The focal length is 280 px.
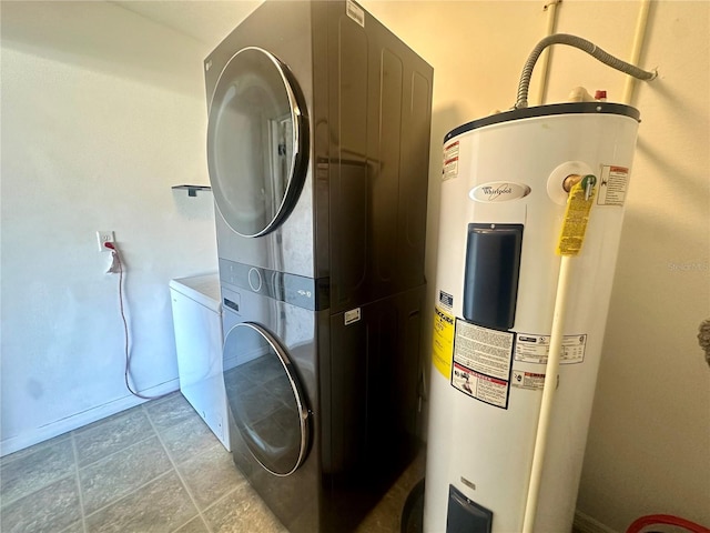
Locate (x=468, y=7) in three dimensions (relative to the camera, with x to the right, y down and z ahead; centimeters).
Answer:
(47, -107, 115)

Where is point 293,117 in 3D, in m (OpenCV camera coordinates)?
(-0.16, -0.39, 0.73)

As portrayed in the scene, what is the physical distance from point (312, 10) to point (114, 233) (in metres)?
1.75

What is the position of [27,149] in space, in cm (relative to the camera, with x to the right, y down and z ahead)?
(-166, -59, 141)

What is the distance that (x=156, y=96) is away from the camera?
69.4 inches

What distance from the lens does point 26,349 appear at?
1483mm

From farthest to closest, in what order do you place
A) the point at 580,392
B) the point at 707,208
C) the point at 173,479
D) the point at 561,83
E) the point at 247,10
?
the point at 247,10 > the point at 173,479 > the point at 561,83 > the point at 707,208 > the point at 580,392

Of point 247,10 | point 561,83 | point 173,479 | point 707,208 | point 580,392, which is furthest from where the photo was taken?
point 247,10

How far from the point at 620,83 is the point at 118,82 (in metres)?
2.40

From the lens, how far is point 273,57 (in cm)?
77

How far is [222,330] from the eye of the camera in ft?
4.15

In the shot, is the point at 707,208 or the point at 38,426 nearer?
the point at 707,208

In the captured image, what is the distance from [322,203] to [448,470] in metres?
0.85

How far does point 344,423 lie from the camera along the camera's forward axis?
93cm

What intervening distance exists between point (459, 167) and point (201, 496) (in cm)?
169

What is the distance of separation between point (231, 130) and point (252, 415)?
1.08m

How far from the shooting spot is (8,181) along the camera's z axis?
1.37 metres

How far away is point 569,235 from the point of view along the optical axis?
21.9 inches

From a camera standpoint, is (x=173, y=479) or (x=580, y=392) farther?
(x=173, y=479)

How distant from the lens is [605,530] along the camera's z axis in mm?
1039

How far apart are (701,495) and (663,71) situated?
4.24ft

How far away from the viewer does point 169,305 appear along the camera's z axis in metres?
1.94

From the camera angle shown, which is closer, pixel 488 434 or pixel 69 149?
pixel 488 434
